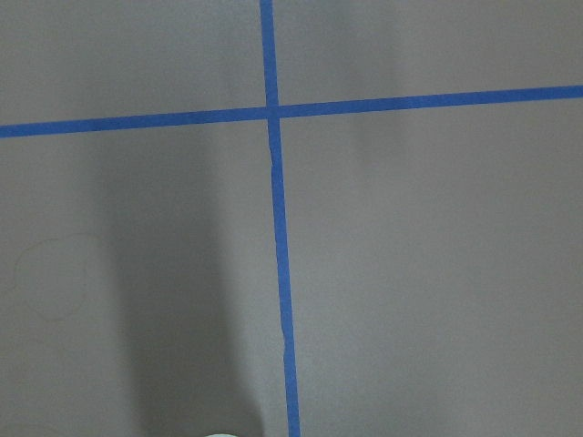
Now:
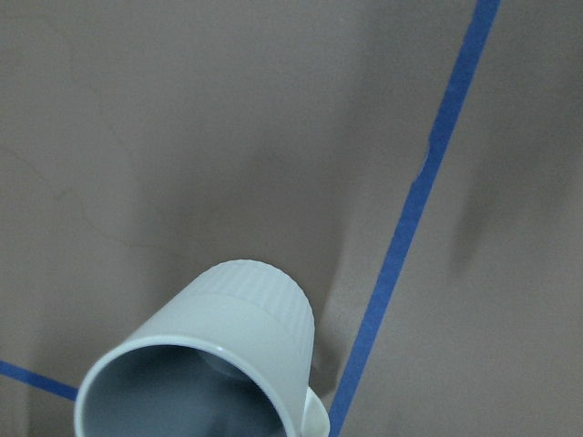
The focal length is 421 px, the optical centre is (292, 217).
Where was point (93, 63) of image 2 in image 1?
[75, 355]
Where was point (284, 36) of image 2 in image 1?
[182, 305]
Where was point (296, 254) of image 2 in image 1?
[235, 420]
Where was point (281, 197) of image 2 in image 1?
[213, 390]
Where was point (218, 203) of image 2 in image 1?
[177, 408]
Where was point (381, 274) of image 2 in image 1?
[288, 412]
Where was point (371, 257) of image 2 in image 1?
[278, 405]
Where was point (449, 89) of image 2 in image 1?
[281, 301]
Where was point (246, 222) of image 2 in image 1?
[198, 413]
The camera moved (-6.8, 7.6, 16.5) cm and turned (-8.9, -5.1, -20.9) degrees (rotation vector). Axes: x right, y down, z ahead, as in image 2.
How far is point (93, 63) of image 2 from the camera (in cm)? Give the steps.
In image 1: (75, 355)
Lens distortion: small
Without the rotation = (75, 355) rotated by (8.9, 5.1, 20.9) degrees = (103, 209)
Parallax in y = 209 − 63 = 146 px
Pixels from centre = 209 − 217 = -8 px
Depth = (focal length × move down − pixels from centre × move ahead) ÷ parallax = (421 × 7.6 − (-8) × 16.5) ÷ 146 = (3199.6 − (-132)) ÷ 146 = 3331.6 ÷ 146 = 22.8 cm
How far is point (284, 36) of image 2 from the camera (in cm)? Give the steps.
In image 1: (182, 305)
Lens distortion: small
Without the rotation = (182, 305) rotated by (8.9, 5.1, 20.9) degrees = (210, 202)
Parallax in y = 202 − 36 = 166 px
Pixels from centre = 202 − 217 = -15 px
Depth = (focal length × move down − pixels from centre × move ahead) ÷ parallax = (421 × 7.6 − (-15) × 16.5) ÷ 166 = (3199.6 − (-247.5)) ÷ 166 = 3447.1 ÷ 166 = 20.8 cm
